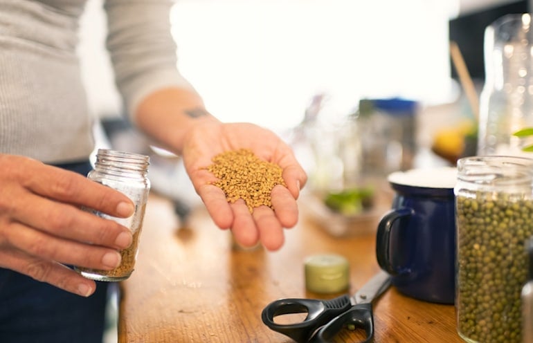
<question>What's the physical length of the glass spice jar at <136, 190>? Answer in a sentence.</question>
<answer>The maximum extent of the glass spice jar at <136, 190> is roughly 10 centimetres.</answer>
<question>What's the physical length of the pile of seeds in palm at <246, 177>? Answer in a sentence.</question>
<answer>The maximum extent of the pile of seeds in palm at <246, 177> is roughly 6 centimetres.</answer>
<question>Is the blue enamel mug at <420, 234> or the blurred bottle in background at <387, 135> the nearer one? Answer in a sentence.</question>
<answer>Of the two, the blue enamel mug at <420, 234> and the blurred bottle in background at <387, 135>, the one nearest the camera is the blue enamel mug.</answer>
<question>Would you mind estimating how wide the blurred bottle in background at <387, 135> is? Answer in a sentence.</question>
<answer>The width across the blurred bottle in background at <387, 135> works out to 11 centimetres.</answer>
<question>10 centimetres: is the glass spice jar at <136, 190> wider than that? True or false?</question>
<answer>false</answer>
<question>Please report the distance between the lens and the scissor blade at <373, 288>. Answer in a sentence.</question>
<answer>The scissor blade at <373, 288> has a depth from the camera of 61 centimetres.</answer>
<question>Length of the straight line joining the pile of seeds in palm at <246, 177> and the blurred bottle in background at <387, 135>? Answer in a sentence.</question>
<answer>Going straight from the pile of seeds in palm at <246, 177> to the blurred bottle in background at <387, 135> covers 55 centimetres.</answer>
